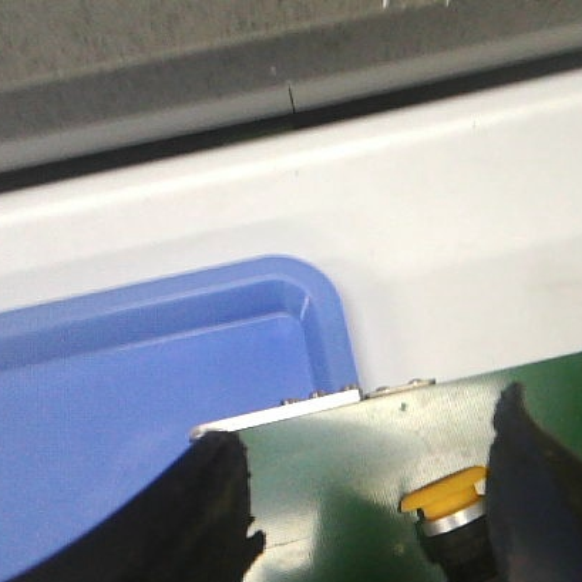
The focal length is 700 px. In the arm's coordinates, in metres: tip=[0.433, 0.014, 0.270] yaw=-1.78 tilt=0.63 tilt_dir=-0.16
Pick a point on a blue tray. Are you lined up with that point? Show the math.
Blue tray: pixel (51, 409)
Where the gripper would land, going straight down: (366, 509)
Offset right in the image ≈ -0.166 m
Offset up in the image ≈ 0.046 m
Image right, in the arm's axes = (cos(yaw), sin(yaw)) = (cos(-1.78), sin(-1.78)) = (-0.208, -0.978)
Image up, in the arm's axes = (-sin(yaw), cos(yaw)) = (0.978, -0.208)
Move = offset right · image right + offset up · image up = -0.166 · (-0.208, -0.978) + 0.046 · (0.978, -0.208) = (0.080, 0.153) m
New position = tip + move = (0.433, 0.014) + (0.080, 0.153) = (0.513, 0.167) m
Distance to move = √(0.080² + 0.153²) = 0.173 m
Lined up (within 0.02 m)? 0.173 ≥ 0.02, so no
